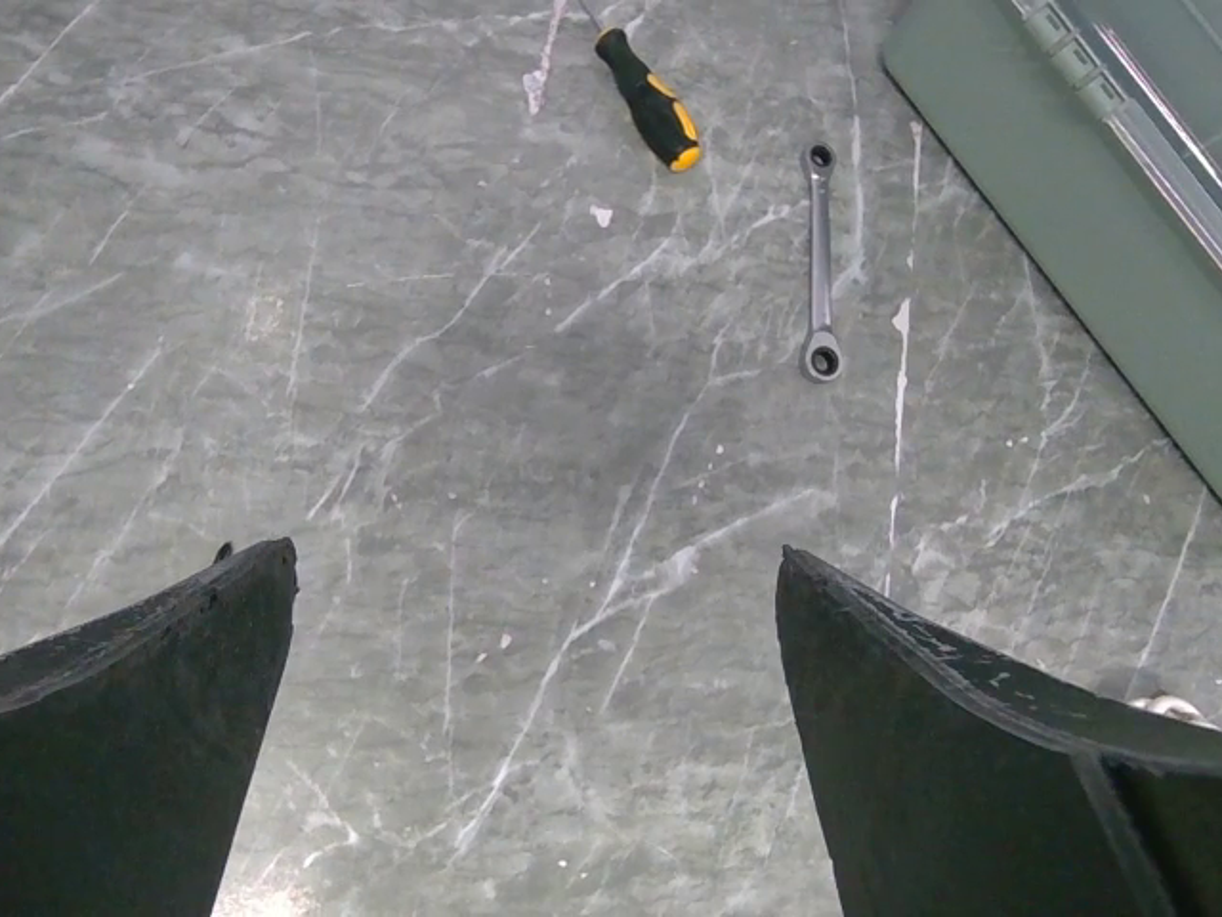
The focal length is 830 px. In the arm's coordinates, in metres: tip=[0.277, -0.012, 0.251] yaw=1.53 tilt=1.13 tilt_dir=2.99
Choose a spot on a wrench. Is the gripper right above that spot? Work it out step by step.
Wrench: pixel (820, 358)
Spot straight below the gripper: (434, 617)
Error right in the picture ≈ 0.197 m
Error up in the picture ≈ 0.140 m
Picture right, in the arm's axes = (cos(yaw), sin(yaw)) = (cos(1.53), sin(1.53)) = (0.041, 0.999)
Picture up, in the arm's axes = (-sin(yaw), cos(yaw)) = (-0.999, 0.041)
Move = error right × picture right + error up × picture up = 0.197 × (0.041, 0.999) + 0.140 × (-0.999, 0.041) = (-0.132, 0.203) m
Target = tip + move = (0.277, -0.012) + (-0.132, 0.203) = (0.145, 0.191) m
Distance to move = √((-0.132)² + 0.203²) = 0.242 m
Lined up (within 0.02 m)? 0.242 ≥ 0.02, so no
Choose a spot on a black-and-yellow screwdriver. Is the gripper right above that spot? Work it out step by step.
Black-and-yellow screwdriver: pixel (661, 119)
Spot straight below the gripper: (434, 617)
Error right in the picture ≈ 0.101 m
Error up in the picture ≈ 0.252 m
Picture right, in the arm's axes = (cos(yaw), sin(yaw)) = (cos(1.53), sin(1.53)) = (0.041, 0.999)
Picture up, in the arm's axes = (-sin(yaw), cos(yaw)) = (-0.999, 0.041)
Move = error right × picture right + error up × picture up = 0.101 × (0.041, 0.999) + 0.252 × (-0.999, 0.041) = (-0.248, 0.111) m
Target = tip + move = (0.277, -0.012) + (-0.248, 0.111) = (0.029, 0.099) m
Distance to move = √((-0.248)² + 0.111²) = 0.272 m
Lined up (within 0.02 m)? 0.272 ≥ 0.02, so no
